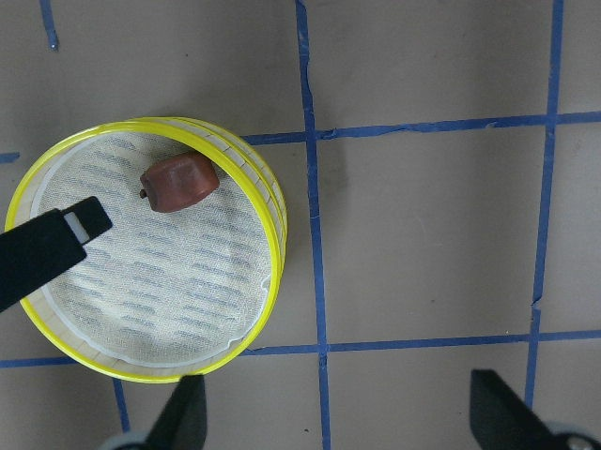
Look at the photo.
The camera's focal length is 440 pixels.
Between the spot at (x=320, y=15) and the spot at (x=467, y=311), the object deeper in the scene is the spot at (x=467, y=311).
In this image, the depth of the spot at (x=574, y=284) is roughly 18.4in.
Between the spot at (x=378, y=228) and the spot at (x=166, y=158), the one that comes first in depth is the spot at (x=166, y=158).
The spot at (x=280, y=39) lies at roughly 16.2in from the camera.
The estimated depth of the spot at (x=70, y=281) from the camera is 15.3in.
